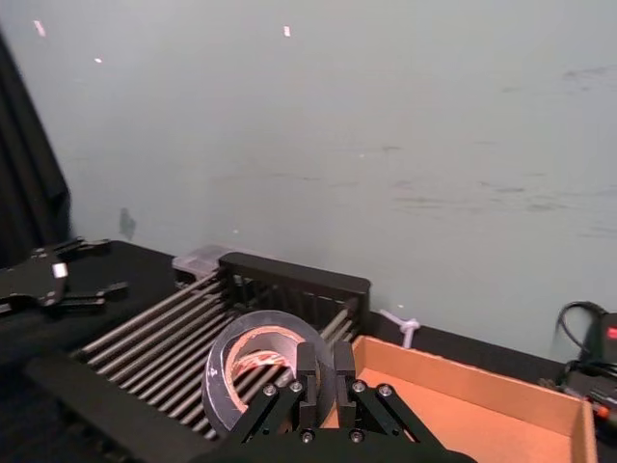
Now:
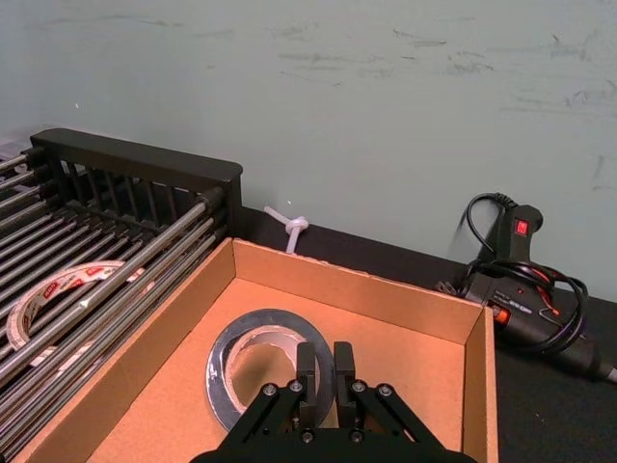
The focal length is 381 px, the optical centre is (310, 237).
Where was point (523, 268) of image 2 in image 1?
[615, 369]
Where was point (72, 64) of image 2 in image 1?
[240, 204]
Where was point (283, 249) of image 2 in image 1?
[402, 345]
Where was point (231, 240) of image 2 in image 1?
[363, 337]
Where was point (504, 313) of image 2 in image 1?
[604, 409]
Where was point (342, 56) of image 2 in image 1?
[443, 199]
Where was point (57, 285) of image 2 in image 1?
[241, 366]
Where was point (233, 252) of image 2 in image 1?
[364, 347]
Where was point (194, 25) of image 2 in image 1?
[331, 180]
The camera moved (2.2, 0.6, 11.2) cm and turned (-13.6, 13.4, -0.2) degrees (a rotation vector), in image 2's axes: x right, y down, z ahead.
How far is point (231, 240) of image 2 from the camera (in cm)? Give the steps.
Same point in image 1: (363, 337)
Lens distortion: small
Without the rotation = (363, 337) rotated by (13.6, -13.4, 0.2) degrees = (273, 244)
Shift in x = 273 - 231 = 42 px
Pixels from centre = 273 - 310 = -37 px
Depth = (focal length · move right - pixels from centre · move ahead) / shift = (381 · 2.2 - (-37) · 11.2) / 42 = (838.2 - (-414.4)) / 42 = 1252.6 / 42 = 29.8 cm
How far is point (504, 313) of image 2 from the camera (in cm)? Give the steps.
Same point in image 1: (604, 409)
Lens distortion: small
Without the rotation = (604, 409) rotated by (13.6, -13.4, 0.2) degrees = (468, 295)
Shift in x = 468 - 504 = -36 px
Pixels from centre = 468 - 310 = 158 px
Depth = (focal length · move right - pixels from centre · move ahead) / shift = (381 · 2.2 - 158 · 11.2) / (-36) = (838.2 - 1769.6) / (-36) = -931.4 / (-36) = 25.9 cm
